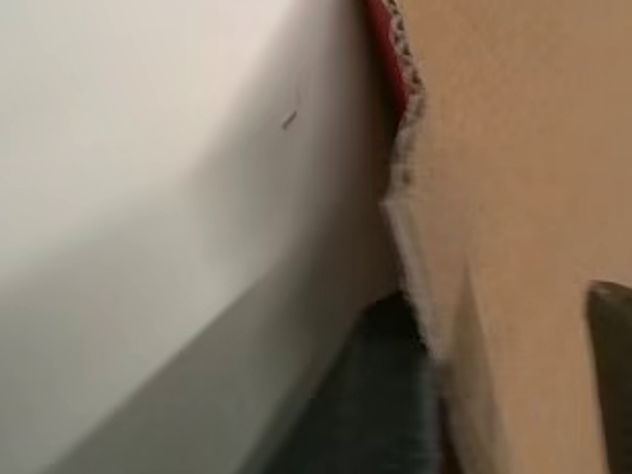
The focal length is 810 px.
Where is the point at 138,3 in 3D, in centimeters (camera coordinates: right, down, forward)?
(-1.7, -2.3, 8.2)

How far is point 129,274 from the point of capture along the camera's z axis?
82 mm

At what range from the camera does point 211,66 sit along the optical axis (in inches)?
3.49

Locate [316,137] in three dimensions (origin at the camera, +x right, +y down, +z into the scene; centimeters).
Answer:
(0.0, -1.2, 9.9)

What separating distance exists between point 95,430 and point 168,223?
0.021 metres

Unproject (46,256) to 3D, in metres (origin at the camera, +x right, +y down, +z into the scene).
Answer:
(-0.024, 0.002, 0.076)

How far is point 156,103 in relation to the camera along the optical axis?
84 millimetres

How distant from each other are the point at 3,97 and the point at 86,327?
22mm

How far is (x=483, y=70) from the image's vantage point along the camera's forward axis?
0.397 ft

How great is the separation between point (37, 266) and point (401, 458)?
0.119ft

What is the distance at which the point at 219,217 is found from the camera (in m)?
0.090

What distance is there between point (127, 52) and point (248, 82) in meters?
0.015

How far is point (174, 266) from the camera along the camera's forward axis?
0.282ft

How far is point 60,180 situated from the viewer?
3.03 inches

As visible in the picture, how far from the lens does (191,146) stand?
87mm

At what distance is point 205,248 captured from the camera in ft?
0.291

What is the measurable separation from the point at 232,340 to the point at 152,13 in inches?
1.38
